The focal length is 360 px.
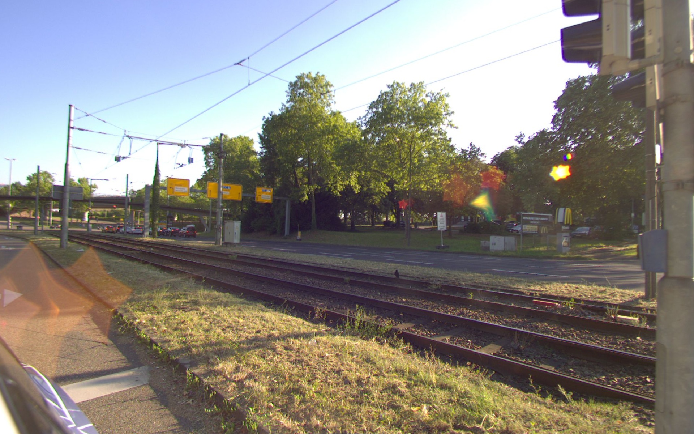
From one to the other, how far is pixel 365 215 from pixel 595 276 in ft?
127

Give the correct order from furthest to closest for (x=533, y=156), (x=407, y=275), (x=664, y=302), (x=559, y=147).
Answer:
(x=559, y=147) > (x=533, y=156) > (x=407, y=275) > (x=664, y=302)

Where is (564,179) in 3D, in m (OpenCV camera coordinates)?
(23.64, -3.71, 38.29)

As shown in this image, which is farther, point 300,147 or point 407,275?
point 300,147

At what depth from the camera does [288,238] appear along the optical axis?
5129 cm

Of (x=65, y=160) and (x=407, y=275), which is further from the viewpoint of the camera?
(x=65, y=160)

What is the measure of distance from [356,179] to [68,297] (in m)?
47.1

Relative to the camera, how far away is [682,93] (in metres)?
1.60

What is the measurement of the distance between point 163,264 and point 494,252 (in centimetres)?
2256

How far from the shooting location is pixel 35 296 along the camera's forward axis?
25.8ft

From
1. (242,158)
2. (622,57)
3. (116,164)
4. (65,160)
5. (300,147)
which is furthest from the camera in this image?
(242,158)

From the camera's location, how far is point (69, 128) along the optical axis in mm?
20654

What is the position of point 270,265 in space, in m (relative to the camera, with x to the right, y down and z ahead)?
(-3.23, 2.19, 16.37)

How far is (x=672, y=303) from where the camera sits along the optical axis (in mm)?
7704

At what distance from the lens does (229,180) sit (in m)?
59.4

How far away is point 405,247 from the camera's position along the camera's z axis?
34.9 metres

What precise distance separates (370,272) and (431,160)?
83.0 ft

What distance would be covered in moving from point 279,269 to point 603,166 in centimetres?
3165

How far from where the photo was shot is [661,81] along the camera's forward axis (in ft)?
6.35

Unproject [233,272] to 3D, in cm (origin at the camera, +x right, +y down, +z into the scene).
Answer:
(-371, 188, 1238)

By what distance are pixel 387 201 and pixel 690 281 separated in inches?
1795

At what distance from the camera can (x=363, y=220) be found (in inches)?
2044

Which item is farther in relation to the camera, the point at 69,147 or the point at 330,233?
the point at 330,233
